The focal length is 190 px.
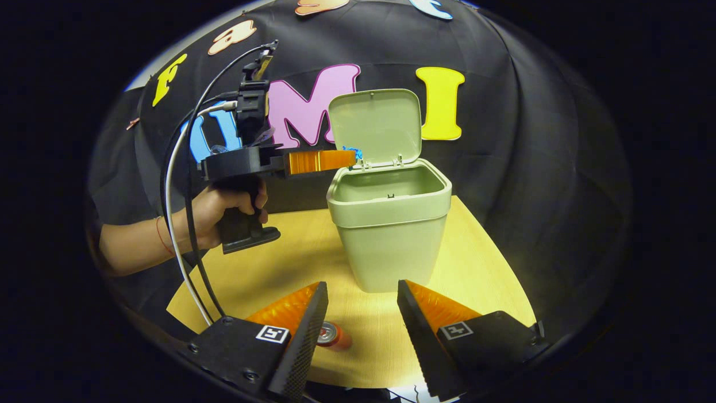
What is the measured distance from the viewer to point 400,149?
38.4 cm

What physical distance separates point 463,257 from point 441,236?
0.697 feet

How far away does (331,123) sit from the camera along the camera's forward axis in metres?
0.354

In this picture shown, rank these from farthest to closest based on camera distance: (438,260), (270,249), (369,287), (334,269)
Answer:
1. (270,249)
2. (334,269)
3. (438,260)
4. (369,287)

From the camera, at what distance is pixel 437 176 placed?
303 mm

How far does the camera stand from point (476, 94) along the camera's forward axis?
0.403m

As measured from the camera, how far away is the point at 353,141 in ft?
1.245

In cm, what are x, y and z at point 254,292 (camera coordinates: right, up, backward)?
(-29.4, -29.1, -40.5)

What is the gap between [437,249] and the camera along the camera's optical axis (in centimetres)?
29.5

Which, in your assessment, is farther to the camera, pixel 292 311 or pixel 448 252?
pixel 448 252

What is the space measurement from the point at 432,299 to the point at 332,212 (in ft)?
0.679

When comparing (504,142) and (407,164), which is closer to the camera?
(407,164)

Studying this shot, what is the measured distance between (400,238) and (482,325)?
225mm

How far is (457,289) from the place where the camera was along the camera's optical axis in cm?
32.7

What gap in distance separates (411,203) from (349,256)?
0.541ft

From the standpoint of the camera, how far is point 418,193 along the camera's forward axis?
1.445 feet

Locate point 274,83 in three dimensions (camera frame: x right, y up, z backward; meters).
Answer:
(-0.256, 0.415, -0.414)

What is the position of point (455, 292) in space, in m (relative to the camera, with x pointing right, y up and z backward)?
(0.216, -0.225, -0.318)

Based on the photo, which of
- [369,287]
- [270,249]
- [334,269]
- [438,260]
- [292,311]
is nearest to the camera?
[292,311]

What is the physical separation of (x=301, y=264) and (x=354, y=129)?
0.440m

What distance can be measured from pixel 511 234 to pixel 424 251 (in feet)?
1.716

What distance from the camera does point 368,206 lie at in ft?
0.839

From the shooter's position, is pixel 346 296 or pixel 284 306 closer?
pixel 284 306
